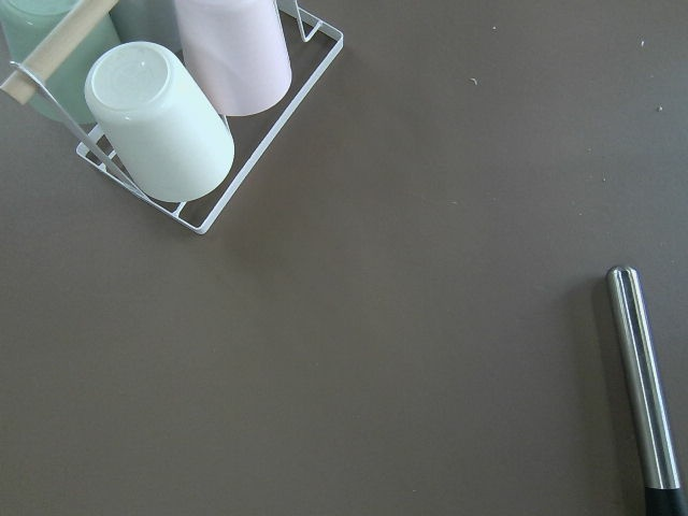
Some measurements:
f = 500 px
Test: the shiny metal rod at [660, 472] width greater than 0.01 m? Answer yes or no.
Yes
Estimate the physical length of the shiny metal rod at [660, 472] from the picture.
0.172 m
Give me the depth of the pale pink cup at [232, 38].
0.312 m
